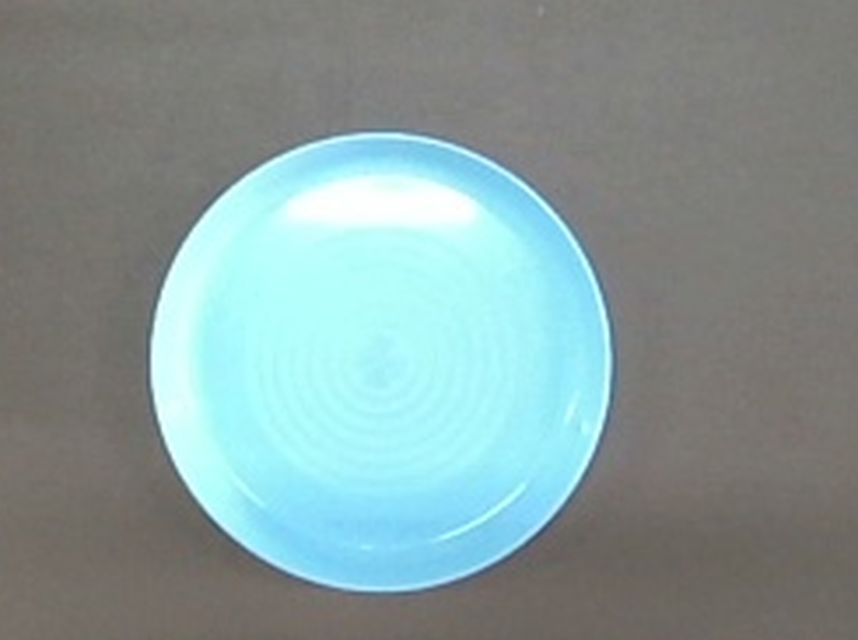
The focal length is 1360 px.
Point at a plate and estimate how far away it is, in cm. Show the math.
Position in the image: (379, 344)
Endpoints: (152, 361), (611, 361)
Span in pixels = 611 − 152 = 459 px
Actual span ≈ 18.4 cm
Depth = focal length × actual span ÷ span in pixels = 1360 × 18.4 ÷ 459 = 54.5 cm
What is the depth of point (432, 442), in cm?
55.8
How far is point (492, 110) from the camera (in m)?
0.552
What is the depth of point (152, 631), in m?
0.578
